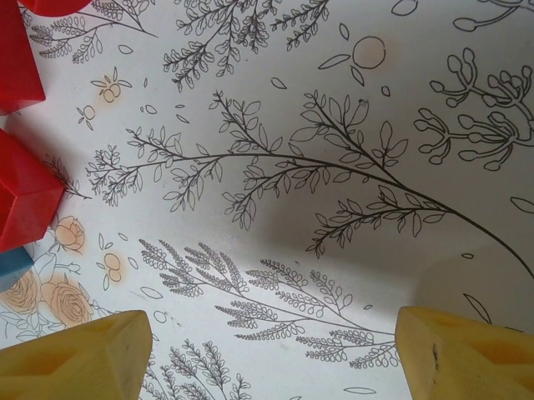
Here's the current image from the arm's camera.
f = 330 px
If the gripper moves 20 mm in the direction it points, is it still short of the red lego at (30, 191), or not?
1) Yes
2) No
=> 1
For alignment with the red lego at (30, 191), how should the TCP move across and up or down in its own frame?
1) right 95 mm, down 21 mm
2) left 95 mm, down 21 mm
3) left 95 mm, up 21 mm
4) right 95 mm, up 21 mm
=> 3
